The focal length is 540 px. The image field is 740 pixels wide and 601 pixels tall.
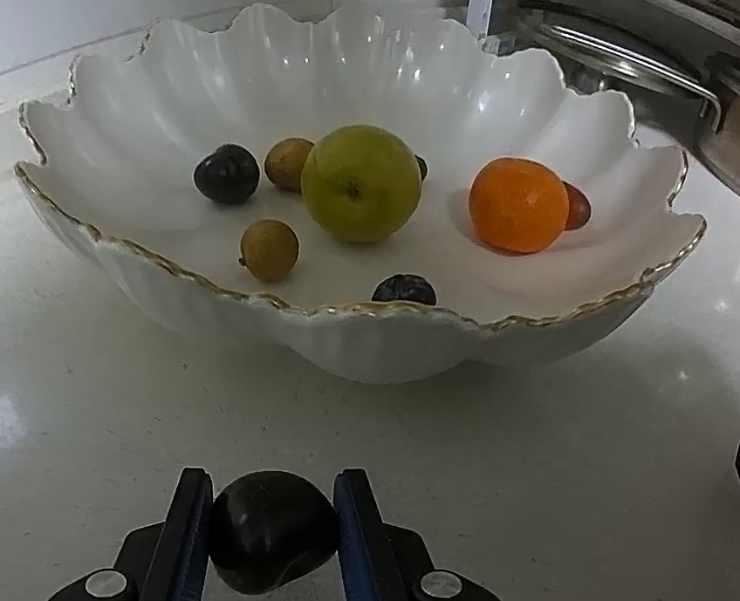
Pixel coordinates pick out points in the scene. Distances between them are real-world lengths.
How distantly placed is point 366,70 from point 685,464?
27.3 centimetres

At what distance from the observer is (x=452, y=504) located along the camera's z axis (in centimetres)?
15.4

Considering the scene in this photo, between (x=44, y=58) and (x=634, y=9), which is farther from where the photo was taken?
(x=634, y=9)

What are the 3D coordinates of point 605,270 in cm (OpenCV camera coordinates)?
(9.2, -1.3, 19.4)

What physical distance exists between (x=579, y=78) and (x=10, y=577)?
1.866 feet

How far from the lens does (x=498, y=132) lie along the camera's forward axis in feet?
0.979

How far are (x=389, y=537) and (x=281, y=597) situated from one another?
5.9cm

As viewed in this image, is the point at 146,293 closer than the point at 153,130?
Yes

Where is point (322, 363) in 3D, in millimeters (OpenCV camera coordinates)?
(-12, 16, 138)

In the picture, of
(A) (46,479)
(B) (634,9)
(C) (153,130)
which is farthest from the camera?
(B) (634,9)

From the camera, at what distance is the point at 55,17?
247mm

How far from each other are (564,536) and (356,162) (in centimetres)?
15.0

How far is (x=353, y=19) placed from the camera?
0.311 meters

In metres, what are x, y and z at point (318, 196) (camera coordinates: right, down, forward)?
(-0.019, -0.040, 0.205)

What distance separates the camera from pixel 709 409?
195 millimetres

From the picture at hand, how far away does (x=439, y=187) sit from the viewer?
0.269 metres

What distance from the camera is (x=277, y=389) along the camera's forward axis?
0.178 m

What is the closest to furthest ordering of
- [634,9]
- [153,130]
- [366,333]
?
[366,333] → [153,130] → [634,9]

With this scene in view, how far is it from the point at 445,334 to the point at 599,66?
0.375 metres

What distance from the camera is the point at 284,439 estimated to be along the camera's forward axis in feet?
0.539

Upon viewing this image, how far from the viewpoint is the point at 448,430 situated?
174 mm

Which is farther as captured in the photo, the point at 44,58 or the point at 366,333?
the point at 44,58

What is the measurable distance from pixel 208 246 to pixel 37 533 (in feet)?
0.425
